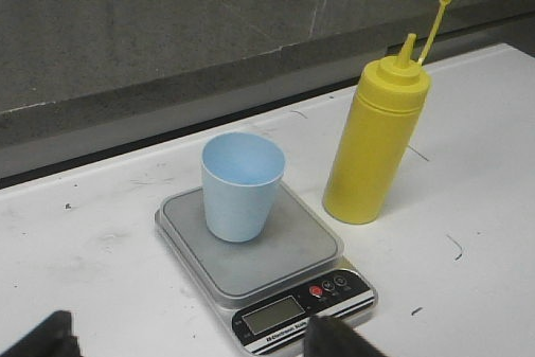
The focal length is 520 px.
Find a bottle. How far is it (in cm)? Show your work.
Pixel: (394, 84)
Edge pixels: (354, 96), (418, 117)
Size in pixels = √((418 − 354)² + (117 − 96)²) = 67 px
Actual size ≈ 6.0 cm
Depth = focal length × actual size / size in pixels = 520 × 6.0 / 67 = 46.6 cm
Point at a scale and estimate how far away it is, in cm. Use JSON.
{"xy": [281, 278], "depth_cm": 46.8}
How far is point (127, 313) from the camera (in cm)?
47.8
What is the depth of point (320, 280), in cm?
48.5
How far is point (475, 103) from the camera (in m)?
0.770
